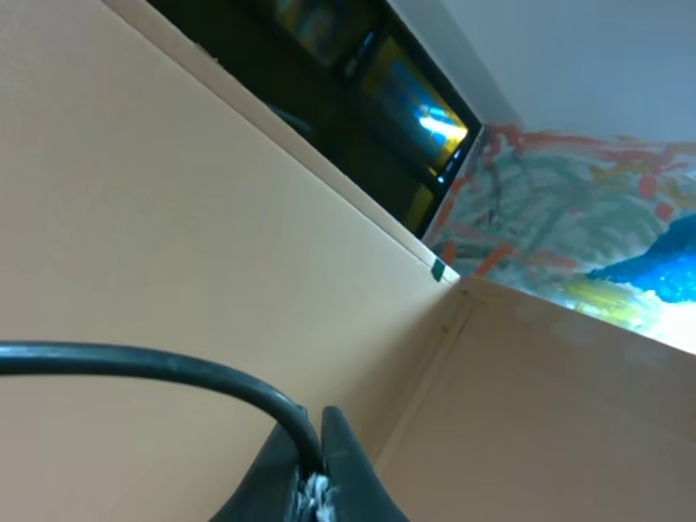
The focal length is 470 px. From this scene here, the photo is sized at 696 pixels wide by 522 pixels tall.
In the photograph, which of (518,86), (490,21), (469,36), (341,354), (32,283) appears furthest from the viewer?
(518,86)

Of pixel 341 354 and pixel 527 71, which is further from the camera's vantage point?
pixel 527 71

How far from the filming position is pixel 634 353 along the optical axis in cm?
86.8

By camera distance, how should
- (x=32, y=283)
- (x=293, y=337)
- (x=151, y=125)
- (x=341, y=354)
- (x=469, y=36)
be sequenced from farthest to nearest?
(x=469, y=36), (x=341, y=354), (x=293, y=337), (x=151, y=125), (x=32, y=283)

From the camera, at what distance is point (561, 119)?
2.593 m

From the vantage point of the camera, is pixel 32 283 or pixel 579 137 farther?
pixel 579 137

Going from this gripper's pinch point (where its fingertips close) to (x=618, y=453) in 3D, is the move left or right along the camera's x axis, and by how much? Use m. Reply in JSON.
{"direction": "right", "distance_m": 0.466}

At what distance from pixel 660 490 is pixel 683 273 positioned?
1656mm

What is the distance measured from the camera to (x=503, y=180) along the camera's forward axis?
111.64 inches

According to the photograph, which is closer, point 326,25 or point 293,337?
point 293,337

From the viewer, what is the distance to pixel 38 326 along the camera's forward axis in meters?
0.533

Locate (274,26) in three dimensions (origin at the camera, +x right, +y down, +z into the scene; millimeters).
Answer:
(-340, -1080, 2145)

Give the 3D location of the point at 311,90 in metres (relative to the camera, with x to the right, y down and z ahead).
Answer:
(-0.189, -0.854, 2.350)

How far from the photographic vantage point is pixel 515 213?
270.2cm

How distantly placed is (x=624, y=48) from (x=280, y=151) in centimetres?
194.6

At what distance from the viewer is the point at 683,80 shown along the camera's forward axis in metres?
2.008

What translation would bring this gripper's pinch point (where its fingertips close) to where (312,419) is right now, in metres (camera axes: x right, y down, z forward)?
(-0.062, 0.269, 0.800)

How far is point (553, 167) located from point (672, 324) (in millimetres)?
1026

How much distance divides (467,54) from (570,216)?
1.003 m

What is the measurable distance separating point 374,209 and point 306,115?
165.4 centimetres

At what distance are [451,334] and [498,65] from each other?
188.6cm

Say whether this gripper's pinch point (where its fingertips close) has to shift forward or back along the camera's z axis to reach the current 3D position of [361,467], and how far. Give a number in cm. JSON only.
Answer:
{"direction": "back", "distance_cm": 2.7}

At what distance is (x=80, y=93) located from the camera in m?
0.506

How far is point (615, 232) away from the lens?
7.652 feet

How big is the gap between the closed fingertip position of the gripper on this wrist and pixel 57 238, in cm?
54.7

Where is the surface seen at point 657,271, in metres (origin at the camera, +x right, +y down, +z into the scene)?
(1.370, 0.048, 2.161)

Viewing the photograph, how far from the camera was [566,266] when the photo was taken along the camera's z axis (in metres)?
2.412
